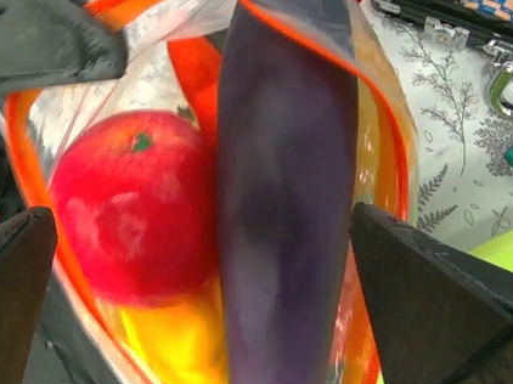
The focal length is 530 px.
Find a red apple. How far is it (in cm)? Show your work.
Location: (133, 185)
Edge pixels: (131, 112), (135, 305)
Size in the image = sqrt((135 - 131)^2 + (305 - 112)^2) = 193 px
True size: about 6.9 cm
Depth = focal length * true size / size in the image = 530 * 6.9 / 193 = 18.9 cm
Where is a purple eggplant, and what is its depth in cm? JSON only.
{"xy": [287, 94], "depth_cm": 15.8}
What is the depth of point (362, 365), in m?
0.187
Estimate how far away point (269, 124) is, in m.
0.159
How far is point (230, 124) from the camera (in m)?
0.169
